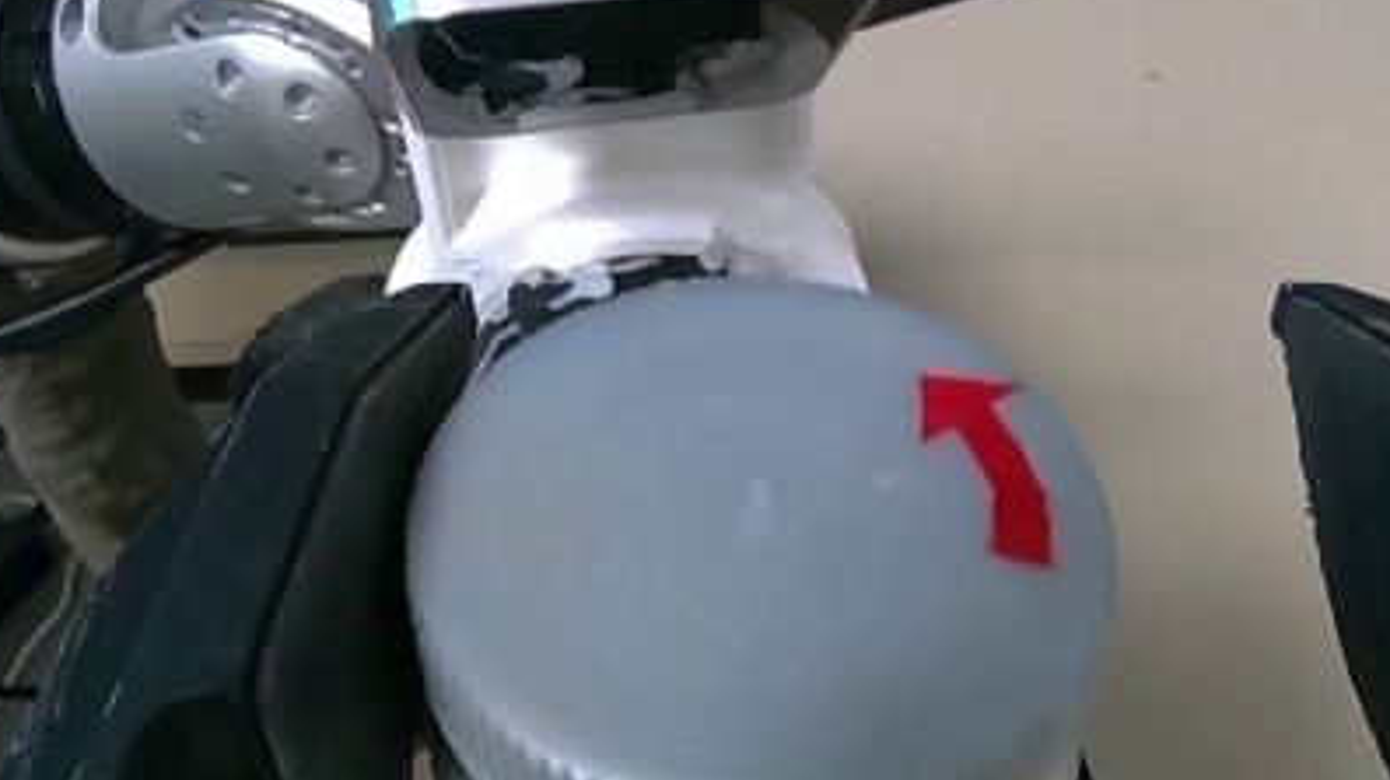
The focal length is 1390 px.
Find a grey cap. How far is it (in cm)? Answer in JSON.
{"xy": [761, 554], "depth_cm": 8.9}
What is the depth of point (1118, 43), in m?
0.472
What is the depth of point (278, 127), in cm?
20.0
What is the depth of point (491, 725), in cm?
8.3
